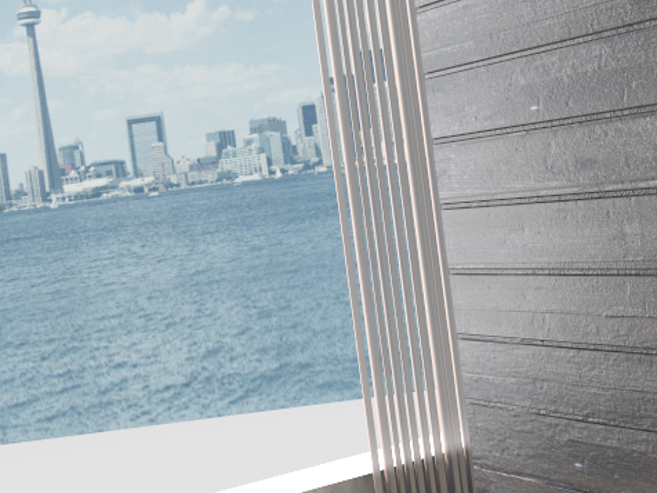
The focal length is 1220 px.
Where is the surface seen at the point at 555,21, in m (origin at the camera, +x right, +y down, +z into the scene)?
(0.37, -0.37, 2.02)

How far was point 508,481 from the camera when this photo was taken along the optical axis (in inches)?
90.7

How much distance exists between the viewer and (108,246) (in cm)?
3152

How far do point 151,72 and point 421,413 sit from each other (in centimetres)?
2921

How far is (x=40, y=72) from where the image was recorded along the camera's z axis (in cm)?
3123

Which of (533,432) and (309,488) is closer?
(533,432)

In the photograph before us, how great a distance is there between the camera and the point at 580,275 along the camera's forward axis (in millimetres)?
2057

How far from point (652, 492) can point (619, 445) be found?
93mm

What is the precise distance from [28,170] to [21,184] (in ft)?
1.32

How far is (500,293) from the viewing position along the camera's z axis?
2.24 metres

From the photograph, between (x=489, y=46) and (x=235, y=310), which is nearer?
(x=489, y=46)

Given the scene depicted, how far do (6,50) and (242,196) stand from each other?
715 cm

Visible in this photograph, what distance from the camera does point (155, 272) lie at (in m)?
31.6

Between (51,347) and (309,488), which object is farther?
(51,347)

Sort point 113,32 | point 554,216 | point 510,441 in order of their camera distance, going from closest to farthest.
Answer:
point 554,216
point 510,441
point 113,32

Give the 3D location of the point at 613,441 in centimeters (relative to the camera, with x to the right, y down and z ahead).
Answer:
(47, 32, 204)

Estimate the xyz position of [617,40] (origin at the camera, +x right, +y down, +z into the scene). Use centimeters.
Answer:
(45, -32, 190)

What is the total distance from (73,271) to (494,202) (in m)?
30.1

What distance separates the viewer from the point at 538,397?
7.19 ft

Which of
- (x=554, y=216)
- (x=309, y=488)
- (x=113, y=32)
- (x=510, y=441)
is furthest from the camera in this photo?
(x=113, y=32)

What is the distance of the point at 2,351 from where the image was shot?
31.6 m

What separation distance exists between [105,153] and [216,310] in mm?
4932

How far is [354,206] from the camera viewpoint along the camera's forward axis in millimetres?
2814
